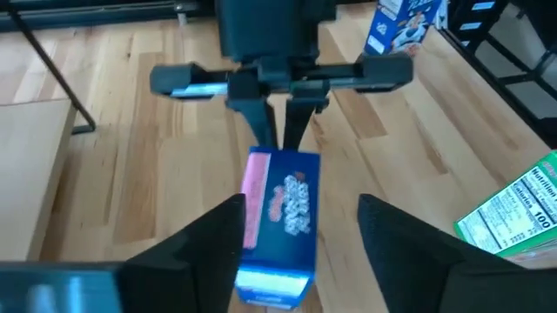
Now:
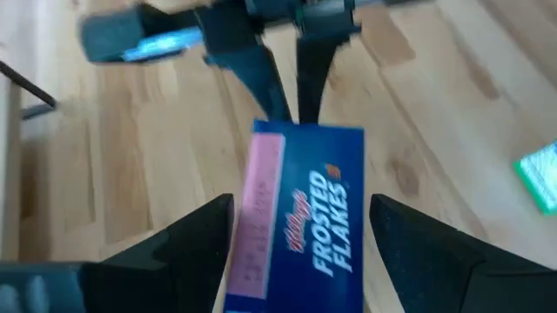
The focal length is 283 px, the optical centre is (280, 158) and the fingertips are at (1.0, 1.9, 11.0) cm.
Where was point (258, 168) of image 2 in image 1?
[252, 172]
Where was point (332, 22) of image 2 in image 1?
[312, 94]
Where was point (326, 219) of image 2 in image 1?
[294, 203]
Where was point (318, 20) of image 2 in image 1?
[303, 91]
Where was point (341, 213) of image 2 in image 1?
[304, 199]
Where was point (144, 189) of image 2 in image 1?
[153, 205]
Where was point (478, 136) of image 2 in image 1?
[428, 199]
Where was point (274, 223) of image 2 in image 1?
[261, 205]
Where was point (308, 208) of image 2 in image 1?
[283, 197]
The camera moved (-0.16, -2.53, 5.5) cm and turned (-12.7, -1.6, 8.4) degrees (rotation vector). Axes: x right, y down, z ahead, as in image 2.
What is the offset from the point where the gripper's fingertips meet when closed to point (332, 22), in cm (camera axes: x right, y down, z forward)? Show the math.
Same point in image 1: (312, 94)
Lens distortion: small, but the point shifts too little to triangulate reliably
Estimated depth ≈ 12.8 cm
Right of the camera = (x - centre x) · depth / focal length = (332 - 280) · 12.8 / 283 = 2.4 cm
Down from the camera = (y - centre y) · depth / focal length = (22 - 158) · 12.8 / 283 = -6.2 cm
Offset = (right, down, depth) - fingertips = (2.4, -6.2, 12.8) - (1.0, 1.9, 11.0) = (1.4, -8.1, 1.8) cm
Between the fingers? no
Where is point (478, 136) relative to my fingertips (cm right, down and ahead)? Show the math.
Same point in image 1: (428, 199)
Lens distortion: small
Corrected for the turn = (428, 199) rotated by (12.7, 1.6, -8.4) degrees = (438, 113)
Disparity in x = 438 - 478 = -40 px
Pixels from centre = 438 - 280 = 158 px
Depth = (focal length · move right - pixels from centre · move ahead) / disparity = (283 · (-0.16) - 158 · 5.5) / (-40) = (-45.28 - 869) / (-40) = -914.28 / (-40) = 22.9 cm
Right of the camera ≈ 16.2 cm
Down from the camera ≈ -1.9 cm
Offset = (right, down, depth) - fingertips = (16.2, -1.9, 22.9) - (1.0, 1.9, 11.0) = (15.2, -3.8, 11.9) cm
Between the fingers? no
